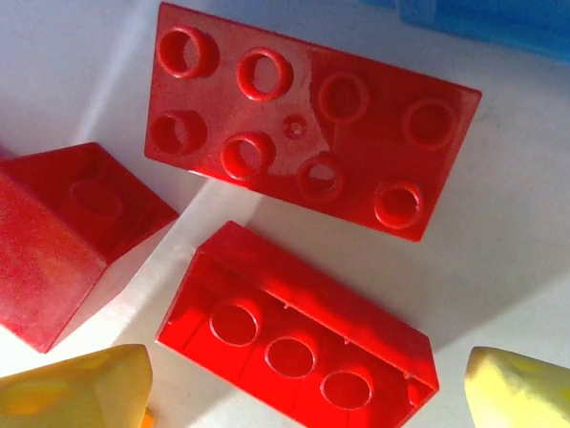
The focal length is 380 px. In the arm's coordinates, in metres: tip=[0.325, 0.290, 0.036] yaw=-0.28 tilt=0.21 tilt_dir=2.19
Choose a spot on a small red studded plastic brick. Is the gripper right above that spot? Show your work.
Small red studded plastic brick: at (255, 315)
Spot straight below the gripper: (309, 363)
Gap right in the picture ≈ -0.012 m
Gap up in the picture ≈ 0.013 m
Picture right, in the arm's axes = (cos(yaw), sin(yaw)) = (cos(-0.28), sin(-0.28)) = (0.961, -0.276)
Picture up, in the arm's axes = (-sin(yaw), cos(yaw)) = (0.276, 0.961)
Move = gap right × picture right + gap up × picture up = -0.012 × (0.961, -0.276) + 0.013 × (0.276, 0.961) = (-0.008, 0.016) m
Goal = tip + move = (0.325, 0.290) + (-0.008, 0.016) = (0.317, 0.306) m
Length of the move = √((-0.008)² + 0.016²) = 0.018 m
Lined up (within 0.02 m)? 0.018 < 0.02, so yes
